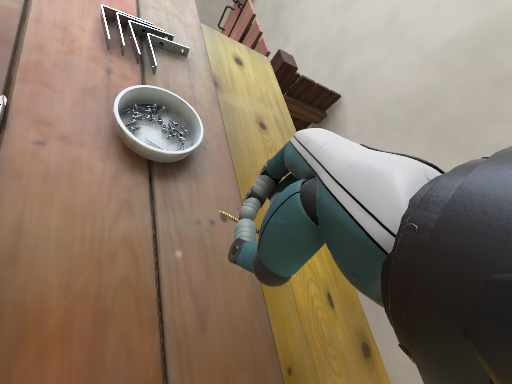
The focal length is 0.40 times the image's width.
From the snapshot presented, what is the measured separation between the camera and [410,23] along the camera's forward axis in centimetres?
99.4

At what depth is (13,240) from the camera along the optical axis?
0.523 feet

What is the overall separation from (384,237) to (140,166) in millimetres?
243

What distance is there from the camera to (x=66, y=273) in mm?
168

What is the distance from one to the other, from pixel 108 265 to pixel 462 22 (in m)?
1.35

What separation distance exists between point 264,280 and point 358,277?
0.06 m

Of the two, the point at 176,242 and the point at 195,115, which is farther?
the point at 195,115

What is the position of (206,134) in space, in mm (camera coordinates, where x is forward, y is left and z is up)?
(312, 70, 82)

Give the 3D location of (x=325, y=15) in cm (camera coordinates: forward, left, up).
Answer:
(136.6, -43.3, 110.1)

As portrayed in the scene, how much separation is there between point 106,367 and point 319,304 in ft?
1.19

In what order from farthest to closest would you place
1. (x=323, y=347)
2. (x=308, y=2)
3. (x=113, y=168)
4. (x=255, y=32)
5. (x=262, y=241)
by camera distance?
(x=308, y=2), (x=255, y=32), (x=323, y=347), (x=113, y=168), (x=262, y=241)

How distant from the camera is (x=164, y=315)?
7.54 inches

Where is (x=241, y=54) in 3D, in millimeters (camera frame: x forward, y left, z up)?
(676, 45, 425)

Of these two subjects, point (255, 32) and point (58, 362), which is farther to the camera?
point (255, 32)

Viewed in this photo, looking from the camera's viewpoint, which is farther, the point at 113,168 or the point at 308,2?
the point at 308,2

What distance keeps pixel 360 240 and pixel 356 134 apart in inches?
50.27

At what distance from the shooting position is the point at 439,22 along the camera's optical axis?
91.0 cm

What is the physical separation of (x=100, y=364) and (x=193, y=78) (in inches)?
14.15

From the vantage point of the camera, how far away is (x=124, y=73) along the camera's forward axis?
0.912ft

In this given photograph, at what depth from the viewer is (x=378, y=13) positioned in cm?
110.8

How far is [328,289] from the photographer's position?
45.2cm

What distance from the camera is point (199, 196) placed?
0.859 feet

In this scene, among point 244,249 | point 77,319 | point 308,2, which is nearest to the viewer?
point 244,249
